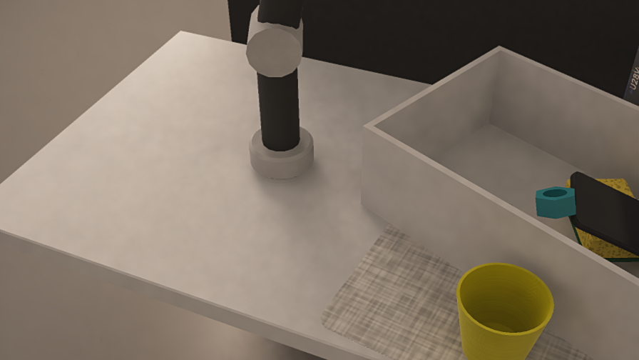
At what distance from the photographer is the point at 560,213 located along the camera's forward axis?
0.76 metres

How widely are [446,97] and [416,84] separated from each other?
20.6 centimetres

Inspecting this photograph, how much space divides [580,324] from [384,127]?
304mm

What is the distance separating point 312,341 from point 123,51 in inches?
88.63

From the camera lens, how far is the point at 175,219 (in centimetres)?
91.1

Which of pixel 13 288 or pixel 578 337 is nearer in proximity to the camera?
pixel 578 337

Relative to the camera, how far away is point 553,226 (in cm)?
88.7

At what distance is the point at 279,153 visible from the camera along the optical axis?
95.3 cm

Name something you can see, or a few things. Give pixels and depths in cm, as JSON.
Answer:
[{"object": "cup", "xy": [501, 310], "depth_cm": 76.6}, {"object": "nut", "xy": [555, 202], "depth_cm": 75.2}]

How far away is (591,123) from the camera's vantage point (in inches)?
36.36

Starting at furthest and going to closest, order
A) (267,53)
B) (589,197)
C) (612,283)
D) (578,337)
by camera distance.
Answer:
(267,53) > (589,197) > (578,337) > (612,283)

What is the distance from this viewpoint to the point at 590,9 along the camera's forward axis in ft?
3.79

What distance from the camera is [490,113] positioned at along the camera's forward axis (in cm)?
104.2

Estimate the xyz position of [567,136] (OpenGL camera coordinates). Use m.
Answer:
(0.321, 0.056, -0.961)

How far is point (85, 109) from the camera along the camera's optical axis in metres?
2.50

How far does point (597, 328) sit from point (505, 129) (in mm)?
380

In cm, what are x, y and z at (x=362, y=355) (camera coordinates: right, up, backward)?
(4.4, -17.8, -75.3)

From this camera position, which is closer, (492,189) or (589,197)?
(589,197)
